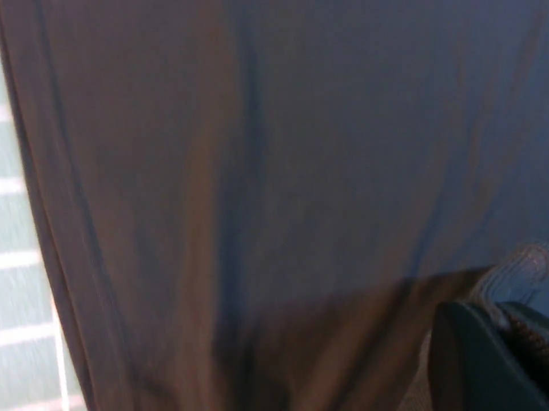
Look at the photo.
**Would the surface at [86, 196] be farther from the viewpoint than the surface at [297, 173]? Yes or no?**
no

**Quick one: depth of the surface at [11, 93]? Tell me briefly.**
Looks like 29.2 centimetres.

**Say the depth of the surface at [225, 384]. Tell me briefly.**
Somewhere near 31.1 centimetres.

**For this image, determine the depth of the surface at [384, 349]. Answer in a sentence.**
It's roughly 34.7 centimetres from the lens.

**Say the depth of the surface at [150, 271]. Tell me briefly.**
30.5 centimetres or so.

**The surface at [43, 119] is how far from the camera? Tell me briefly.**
Approximately 29.5 centimetres.

